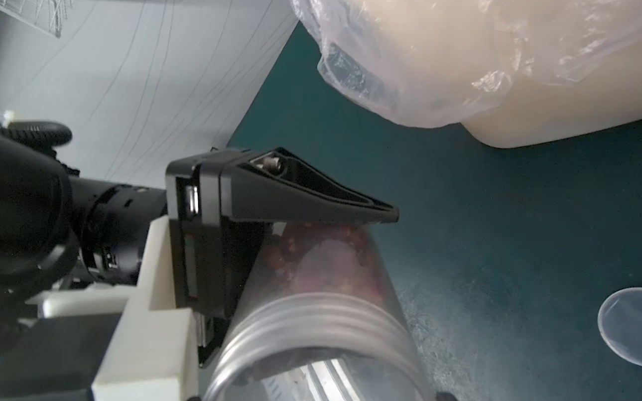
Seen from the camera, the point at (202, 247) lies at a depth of 14.3cm.
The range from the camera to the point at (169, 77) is 62.3cm.
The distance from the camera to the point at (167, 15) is 56.9cm.
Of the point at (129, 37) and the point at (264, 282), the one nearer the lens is the point at (264, 282).
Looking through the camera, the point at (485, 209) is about 36.1cm away.
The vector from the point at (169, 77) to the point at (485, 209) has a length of 56.5cm.
